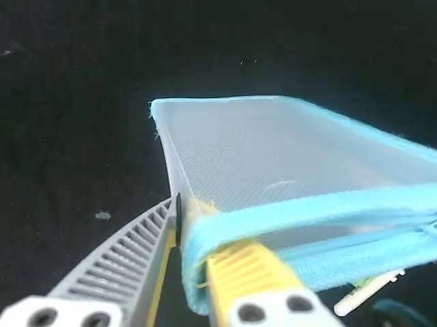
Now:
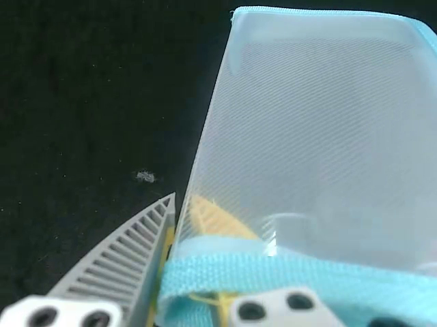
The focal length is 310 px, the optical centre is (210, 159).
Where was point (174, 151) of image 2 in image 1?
[121, 189]
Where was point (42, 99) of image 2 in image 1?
[7, 176]
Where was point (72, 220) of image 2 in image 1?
[49, 267]
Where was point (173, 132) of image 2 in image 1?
[117, 174]
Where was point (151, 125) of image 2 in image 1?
[98, 174]
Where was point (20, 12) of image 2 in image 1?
out of view
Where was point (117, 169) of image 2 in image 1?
[78, 215]
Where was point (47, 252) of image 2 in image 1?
hidden
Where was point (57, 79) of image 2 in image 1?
[16, 157]
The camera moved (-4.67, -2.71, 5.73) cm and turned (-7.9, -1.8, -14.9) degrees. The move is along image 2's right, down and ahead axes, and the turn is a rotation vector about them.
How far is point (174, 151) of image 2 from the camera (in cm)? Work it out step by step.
In image 1: (121, 189)
Lens distortion: small
Without the rotation = (121, 189) rotated by (7.9, 1.8, 14.9) degrees = (132, 124)
Parallax in x = 132 - 174 = -42 px
Pixels from centre = 132 - 210 = -78 px
Depth = (focal length * move right - pixels from centre * move ahead) / parallax = (310 * (-4.67) - (-78) * 5.73) / (-42) = (-1447.7 - (-446.94)) / (-42) = -1000.76 / (-42) = 23.8 cm
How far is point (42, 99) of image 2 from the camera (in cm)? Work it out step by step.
In image 1: (7, 176)
Lens distortion: small
Without the rotation = (7, 176) rotated by (7.9, 1.8, 14.9) degrees = (26, 82)
Parallax in y = 82 - 99 = -17 px
Pixels from centre = 82 - 159 = -77 px
Depth = (focal length * move down - pixels from centre * move ahead) / parallax = (310 * (-2.71) - (-77) * 5.73) / (-17) = (-840.1 - (-441.21)) / (-17) = -398.89 / (-17) = 23.5 cm
